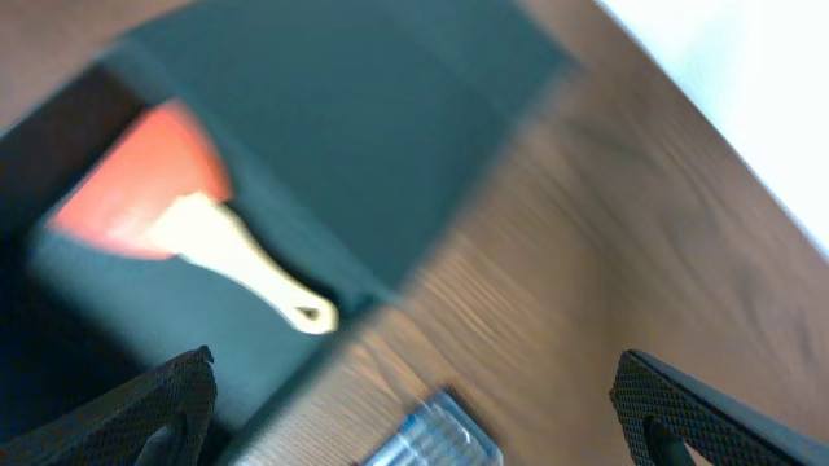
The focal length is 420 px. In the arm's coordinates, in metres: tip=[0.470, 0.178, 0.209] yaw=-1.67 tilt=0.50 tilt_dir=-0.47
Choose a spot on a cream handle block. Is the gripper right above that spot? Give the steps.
Cream handle block: at (197, 231)
Going straight down, the gripper lands at: (353, 289)
Offset right in the image ≈ -0.106 m
Offset up in the image ≈ 0.043 m
Image right, in the arm's axes = (cos(yaw), sin(yaw)) = (cos(-1.67), sin(-1.67)) = (-0.099, -0.995)
Image up, in the arm's axes = (-sin(yaw), cos(yaw)) = (0.995, -0.099)
Move = offset right · image right + offset up · image up = -0.106 · (-0.099, -0.995) + 0.043 · (0.995, -0.099) = (0.053, 0.101) m
Goal = tip + move = (0.470, 0.178) + (0.053, 0.101) = (0.523, 0.279) m
Length of the move = √(0.053² + 0.101²) = 0.114 m
Lined up (within 0.02 m)? 0.114 ≥ 0.02, so no
